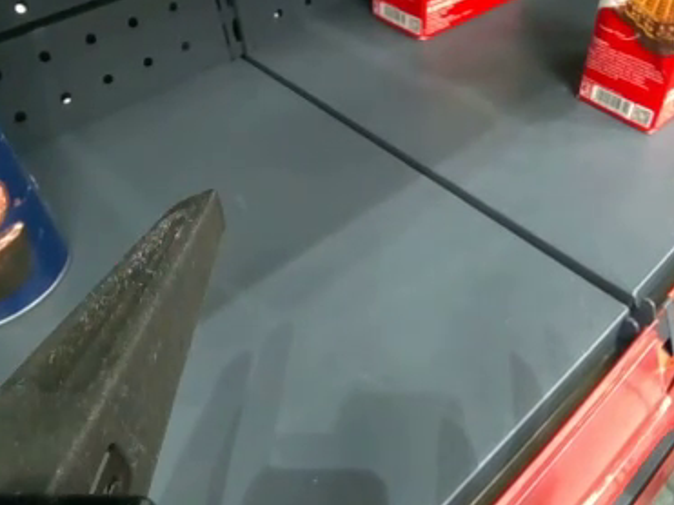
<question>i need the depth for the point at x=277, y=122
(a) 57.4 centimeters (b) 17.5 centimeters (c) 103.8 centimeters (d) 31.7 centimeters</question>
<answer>(d) 31.7 centimeters</answer>
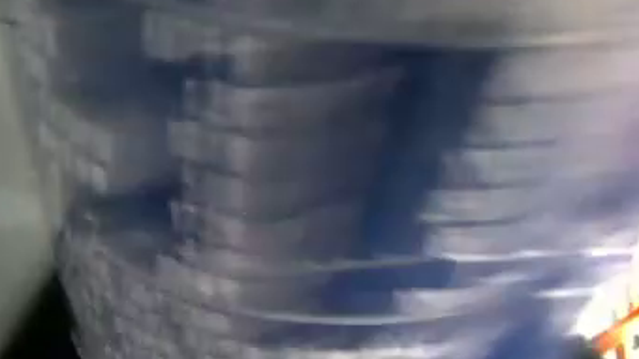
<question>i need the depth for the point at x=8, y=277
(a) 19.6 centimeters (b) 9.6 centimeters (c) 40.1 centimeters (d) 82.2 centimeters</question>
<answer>(a) 19.6 centimeters</answer>
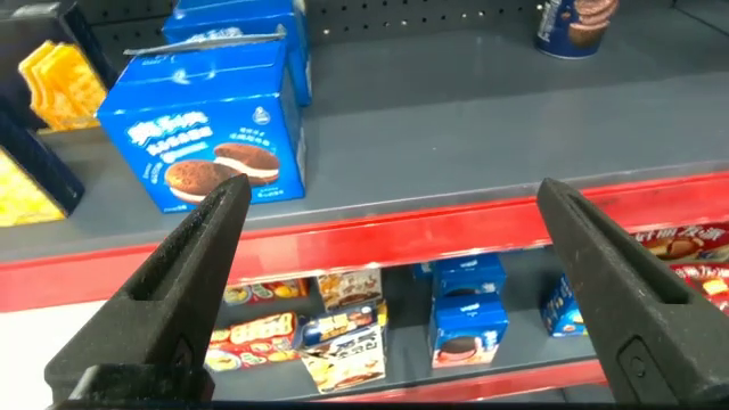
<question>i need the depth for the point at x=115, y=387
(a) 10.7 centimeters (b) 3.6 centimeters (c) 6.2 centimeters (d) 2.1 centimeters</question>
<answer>(c) 6.2 centimeters</answer>
